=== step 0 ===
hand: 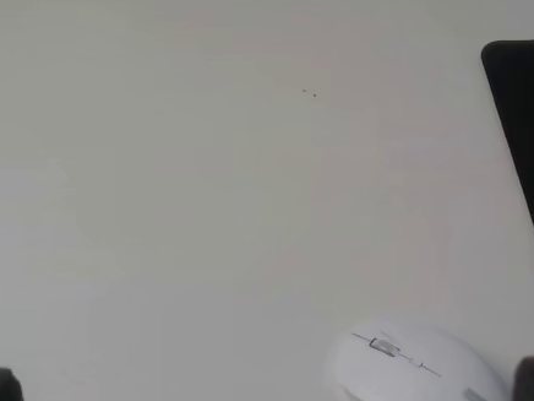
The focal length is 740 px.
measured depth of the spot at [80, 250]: 45.1 cm.
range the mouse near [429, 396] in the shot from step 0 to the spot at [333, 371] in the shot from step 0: 5.6 cm.
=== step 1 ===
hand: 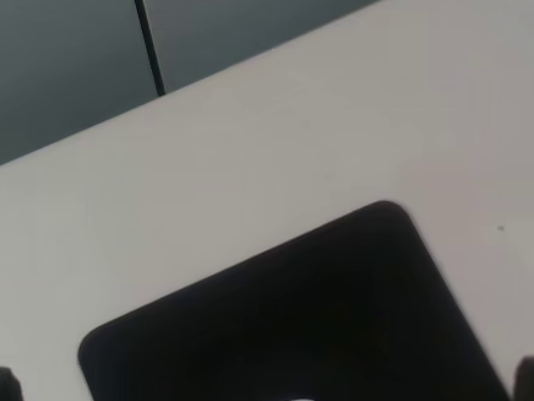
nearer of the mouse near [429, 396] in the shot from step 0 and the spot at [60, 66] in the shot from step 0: The mouse near [429, 396] in the shot from step 0.
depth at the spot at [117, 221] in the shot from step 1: 50.6 cm.
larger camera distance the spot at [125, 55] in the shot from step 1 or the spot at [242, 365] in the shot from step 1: The spot at [125, 55] in the shot from step 1.
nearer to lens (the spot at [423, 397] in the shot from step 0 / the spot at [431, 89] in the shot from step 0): The spot at [423, 397] in the shot from step 0.
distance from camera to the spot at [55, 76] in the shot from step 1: 67.7 cm.
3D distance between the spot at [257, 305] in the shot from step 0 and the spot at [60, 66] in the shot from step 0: 25.2 cm.
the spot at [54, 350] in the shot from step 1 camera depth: 47.9 cm.
